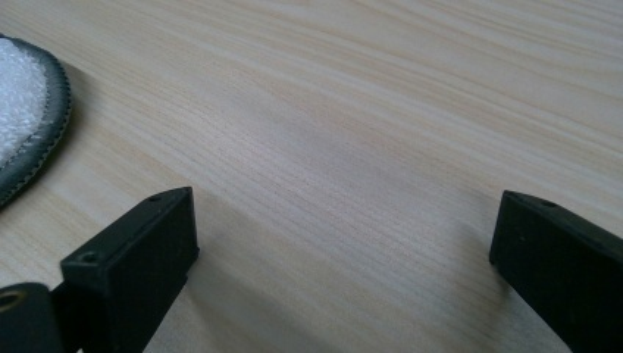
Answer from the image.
I need the actual distance from the spot at (401,25) to the spot at (53,74), not the on-screen one.
A: 22.4 inches B: 5.7 inches C: 44.5 inches D: 11.3 inches
B
What's the depth to the spot at (369,15)?
A: 12.9 inches B: 5.9 inches C: 28.0 inches D: 2.7 inches
B
Any idea how far the spot at (598,193) is from the spot at (285,208)?
A: 2.3 inches B: 7.6 inches C: 4.2 inches D: 13.9 inches
C
Which one is closer up, the spot at (598,193) or the spot at (147,88)?
A: the spot at (598,193) B: the spot at (147,88)
A
